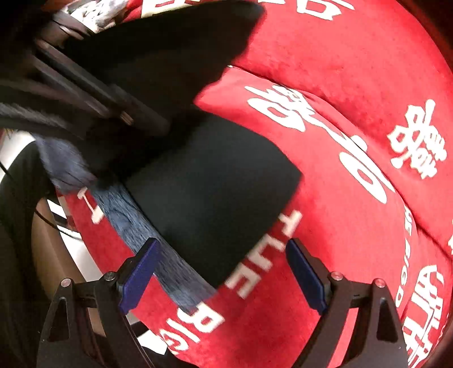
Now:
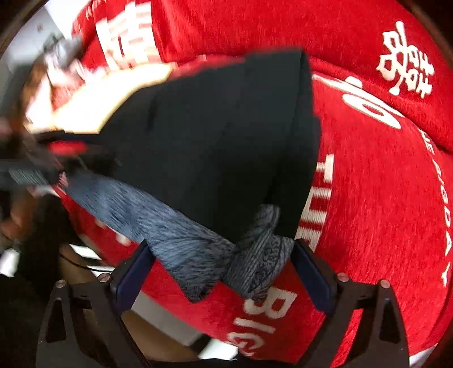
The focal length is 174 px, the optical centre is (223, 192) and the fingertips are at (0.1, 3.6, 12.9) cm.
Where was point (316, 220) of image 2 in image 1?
[260, 265]
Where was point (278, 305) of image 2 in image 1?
[206, 321]
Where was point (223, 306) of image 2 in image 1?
[161, 306]
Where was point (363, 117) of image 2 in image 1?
[351, 181]
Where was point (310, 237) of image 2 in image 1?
[250, 277]
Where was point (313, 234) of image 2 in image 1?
[253, 275]
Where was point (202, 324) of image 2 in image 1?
[141, 314]
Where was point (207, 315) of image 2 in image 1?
[147, 309]
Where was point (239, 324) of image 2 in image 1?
[170, 325]
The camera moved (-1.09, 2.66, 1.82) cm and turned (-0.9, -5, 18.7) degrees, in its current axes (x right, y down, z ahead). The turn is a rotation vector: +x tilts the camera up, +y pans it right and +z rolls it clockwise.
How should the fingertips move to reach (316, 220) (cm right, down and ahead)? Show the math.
Match in image 1: (260, 265)
Lens distortion: too large to triangulate
Estimated depth ~ 13.5 cm
Right of the camera ~ 8.1 cm
Down from the camera ~ 2.5 cm
Offset = (right, down, depth) - fingertips = (8.1, 2.5, 13.5) - (0.1, 3.6, 12.9) = (8.0, -1.1, 0.6) cm
Between the fingers? no
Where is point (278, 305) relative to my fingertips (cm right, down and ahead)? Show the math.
Match in image 1: (206, 321)
Lens distortion: too large to triangulate
Estimated depth ~ 12.2 cm
Right of the camera ~ 4.8 cm
Down from the camera ~ 9.8 cm
Offset = (right, down, depth) - fingertips = (4.8, 9.8, 12.2) - (0.1, 3.6, 12.9) = (4.7, 6.2, -0.7) cm
Between the fingers? no
